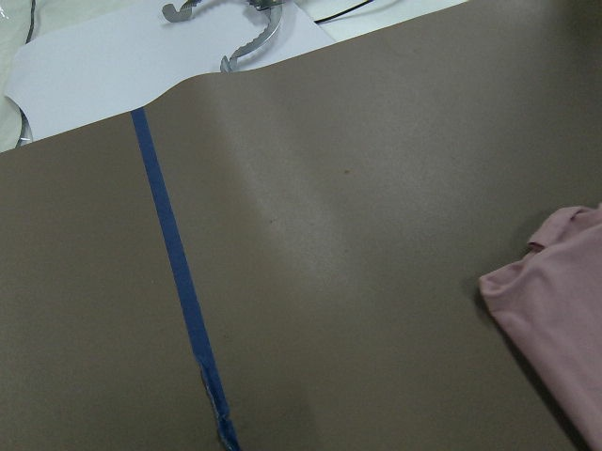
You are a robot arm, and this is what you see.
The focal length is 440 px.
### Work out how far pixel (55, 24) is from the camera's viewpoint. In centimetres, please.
54.4 cm

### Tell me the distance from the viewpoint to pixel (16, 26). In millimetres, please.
549 mm

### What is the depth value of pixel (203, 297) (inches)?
10.1 in

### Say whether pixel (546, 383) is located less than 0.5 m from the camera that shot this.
Yes

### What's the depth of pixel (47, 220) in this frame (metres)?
0.288 m

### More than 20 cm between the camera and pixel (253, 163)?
Yes

